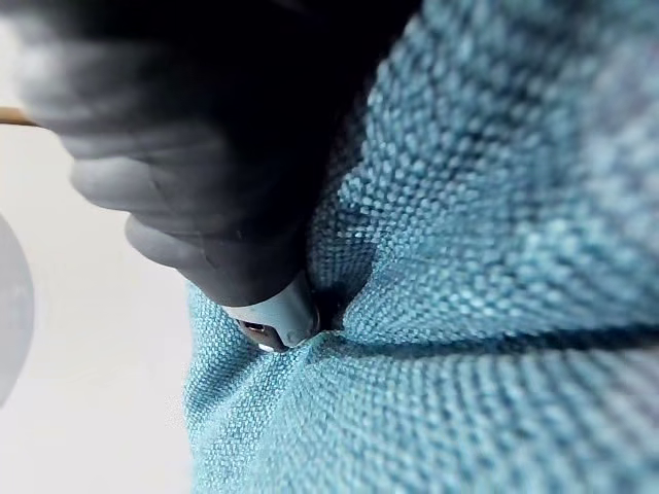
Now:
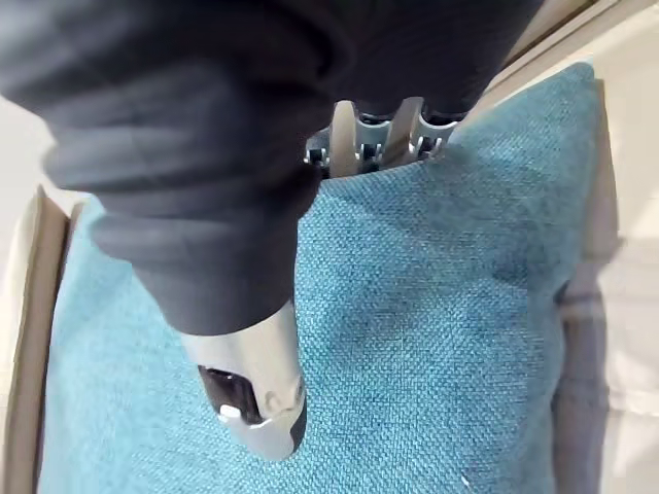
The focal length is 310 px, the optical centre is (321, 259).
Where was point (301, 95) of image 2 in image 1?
on the gripper
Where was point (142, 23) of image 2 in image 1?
on the gripper
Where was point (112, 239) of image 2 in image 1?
moved
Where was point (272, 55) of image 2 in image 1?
on the gripper
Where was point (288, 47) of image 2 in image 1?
on the gripper
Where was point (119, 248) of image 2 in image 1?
moved
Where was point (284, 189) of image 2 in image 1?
on the gripper
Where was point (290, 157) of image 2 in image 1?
on the gripper
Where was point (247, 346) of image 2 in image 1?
moved
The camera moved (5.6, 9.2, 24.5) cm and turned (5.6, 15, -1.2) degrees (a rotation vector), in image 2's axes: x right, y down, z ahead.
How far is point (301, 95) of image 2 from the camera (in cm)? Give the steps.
In image 1: it moves with the camera, so can't triangulate
Depth by eye ≈ 4.7 cm
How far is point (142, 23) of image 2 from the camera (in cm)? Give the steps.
In image 1: it moves with the camera, so can't triangulate
Depth by eye ≈ 3.5 cm
